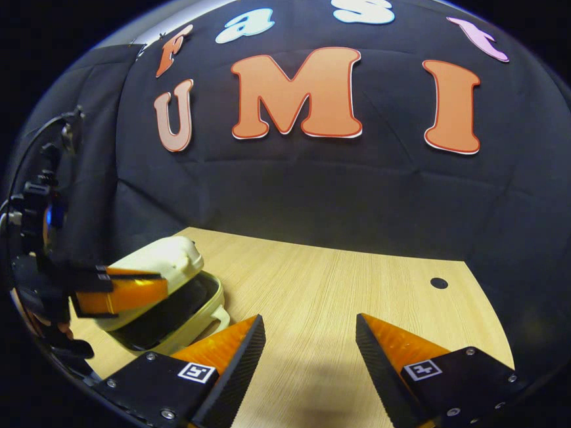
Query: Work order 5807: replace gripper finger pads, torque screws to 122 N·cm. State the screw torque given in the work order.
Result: 122 N·cm
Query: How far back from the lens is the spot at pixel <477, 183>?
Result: 37.2cm
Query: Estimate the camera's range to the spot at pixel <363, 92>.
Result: 40.0cm
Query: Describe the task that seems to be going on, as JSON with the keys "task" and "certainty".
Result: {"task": "a gripper handling a cream-coloured container with a dark interior on a table", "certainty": "low"}
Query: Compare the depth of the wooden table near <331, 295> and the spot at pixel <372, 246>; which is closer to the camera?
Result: the wooden table near <331, 295>
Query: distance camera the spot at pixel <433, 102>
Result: 33.9cm
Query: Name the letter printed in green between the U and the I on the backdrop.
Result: It's M, but it's orange, not green.
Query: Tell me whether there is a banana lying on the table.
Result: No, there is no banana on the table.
